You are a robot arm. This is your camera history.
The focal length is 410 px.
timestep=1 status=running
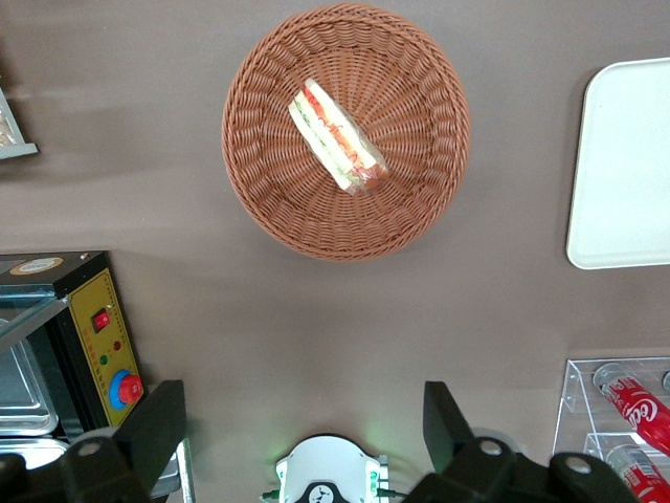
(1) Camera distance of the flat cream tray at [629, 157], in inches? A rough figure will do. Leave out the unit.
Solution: 20
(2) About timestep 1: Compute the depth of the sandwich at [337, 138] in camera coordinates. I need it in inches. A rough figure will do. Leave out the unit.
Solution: 17
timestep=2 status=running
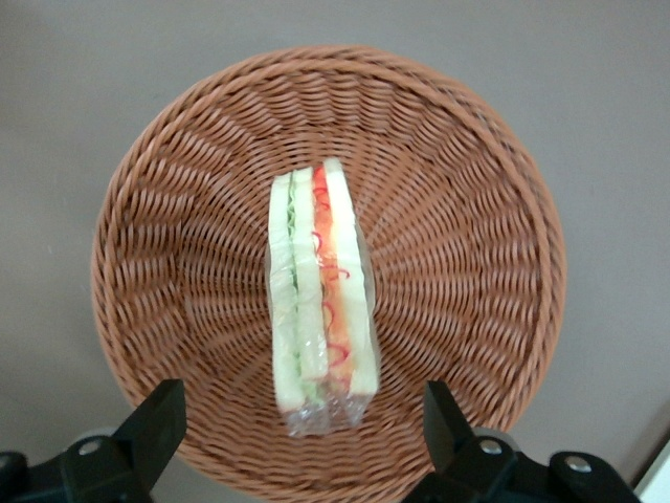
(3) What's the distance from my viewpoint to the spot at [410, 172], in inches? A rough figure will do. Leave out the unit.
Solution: 11
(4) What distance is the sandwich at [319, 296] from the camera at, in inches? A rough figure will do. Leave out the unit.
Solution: 8
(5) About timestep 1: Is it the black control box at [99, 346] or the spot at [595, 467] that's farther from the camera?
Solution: black control box at [99, 346]
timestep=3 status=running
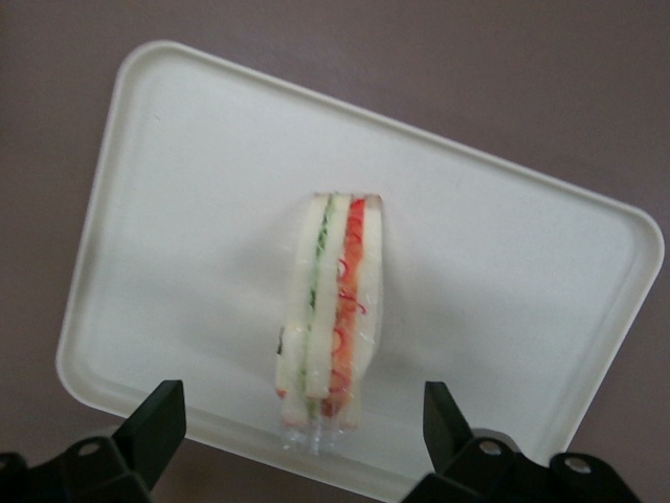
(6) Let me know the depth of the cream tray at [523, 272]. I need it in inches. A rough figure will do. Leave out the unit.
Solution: 11
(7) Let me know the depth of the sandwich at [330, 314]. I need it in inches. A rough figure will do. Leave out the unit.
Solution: 9
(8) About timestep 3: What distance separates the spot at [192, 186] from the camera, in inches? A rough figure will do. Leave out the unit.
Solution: 11
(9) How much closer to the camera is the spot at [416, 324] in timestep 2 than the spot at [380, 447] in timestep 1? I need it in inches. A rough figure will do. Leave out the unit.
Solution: 17
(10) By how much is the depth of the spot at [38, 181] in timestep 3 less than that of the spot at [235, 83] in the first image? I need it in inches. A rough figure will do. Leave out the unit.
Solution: 7
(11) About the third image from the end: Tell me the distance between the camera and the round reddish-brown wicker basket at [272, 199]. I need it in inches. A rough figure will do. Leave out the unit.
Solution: 21
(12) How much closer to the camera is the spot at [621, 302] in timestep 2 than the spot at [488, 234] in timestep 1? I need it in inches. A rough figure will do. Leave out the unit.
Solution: 10
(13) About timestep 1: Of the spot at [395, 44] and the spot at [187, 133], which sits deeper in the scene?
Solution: spot at [187, 133]
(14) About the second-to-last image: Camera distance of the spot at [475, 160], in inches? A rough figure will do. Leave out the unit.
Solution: 10
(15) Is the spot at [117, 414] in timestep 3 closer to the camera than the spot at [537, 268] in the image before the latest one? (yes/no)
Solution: no
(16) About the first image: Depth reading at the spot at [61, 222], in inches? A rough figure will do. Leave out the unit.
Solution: 23
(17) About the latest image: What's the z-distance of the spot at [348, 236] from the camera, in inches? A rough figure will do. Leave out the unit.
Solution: 10
